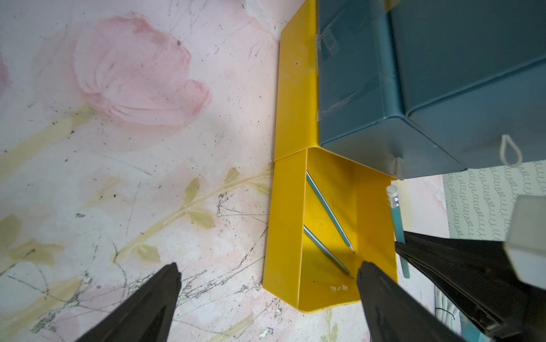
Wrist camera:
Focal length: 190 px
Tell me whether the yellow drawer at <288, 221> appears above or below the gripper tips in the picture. above
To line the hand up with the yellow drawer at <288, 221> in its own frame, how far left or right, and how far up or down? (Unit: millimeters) 20 millimeters to the right and 49 millimeters down
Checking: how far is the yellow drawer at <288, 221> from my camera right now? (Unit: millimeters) 198 millimeters
